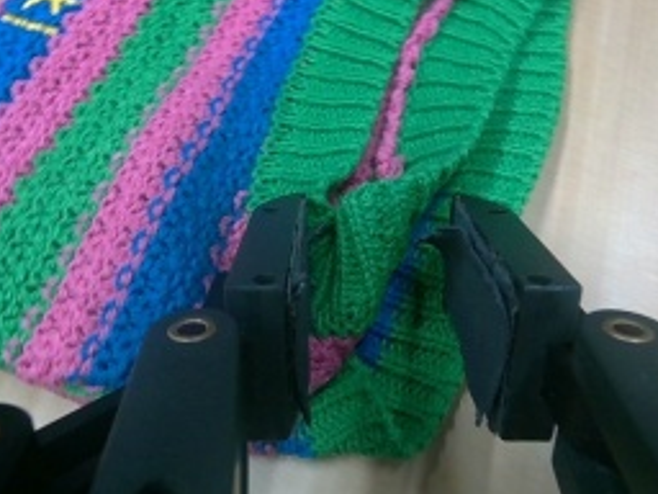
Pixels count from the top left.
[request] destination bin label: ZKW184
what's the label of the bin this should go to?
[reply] it should go to the bin labeled ZKW184.
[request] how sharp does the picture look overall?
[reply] it's a bit soft and low-res, but things are still easy to make out.
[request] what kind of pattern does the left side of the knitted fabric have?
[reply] diagonal colored stripes
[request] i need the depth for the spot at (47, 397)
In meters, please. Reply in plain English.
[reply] In this image, the depth of the spot at (47, 397) is roughly 0.109m.
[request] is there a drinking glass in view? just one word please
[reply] no
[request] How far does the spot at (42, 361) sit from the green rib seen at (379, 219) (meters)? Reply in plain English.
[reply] The green rib seen at (379, 219) and the spot at (42, 361) sit about 0.066m from each other.
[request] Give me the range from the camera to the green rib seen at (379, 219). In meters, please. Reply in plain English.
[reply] The green rib seen at (379, 219) has a depth from the camera of 0.100m.
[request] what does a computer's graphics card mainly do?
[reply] renders images for the display
